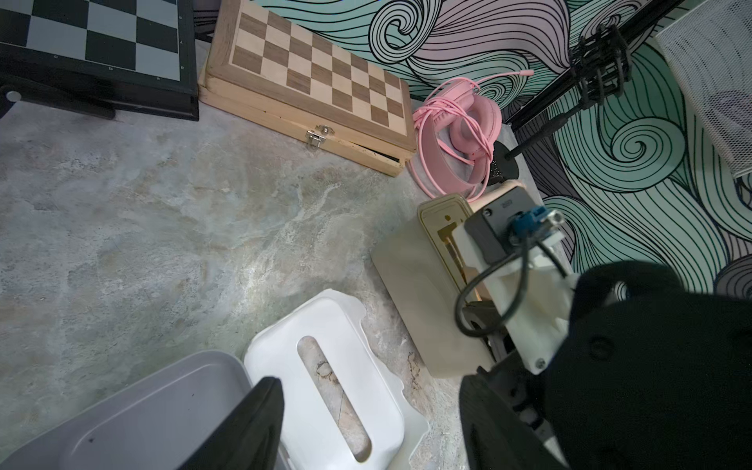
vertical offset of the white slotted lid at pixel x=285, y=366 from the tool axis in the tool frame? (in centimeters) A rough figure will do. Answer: down by 14
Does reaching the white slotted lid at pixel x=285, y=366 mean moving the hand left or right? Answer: left
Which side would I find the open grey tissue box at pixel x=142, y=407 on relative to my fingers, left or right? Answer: left
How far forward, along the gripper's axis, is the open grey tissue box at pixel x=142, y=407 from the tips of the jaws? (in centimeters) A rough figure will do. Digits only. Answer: 7
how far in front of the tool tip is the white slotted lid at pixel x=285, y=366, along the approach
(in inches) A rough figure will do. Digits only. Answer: 5
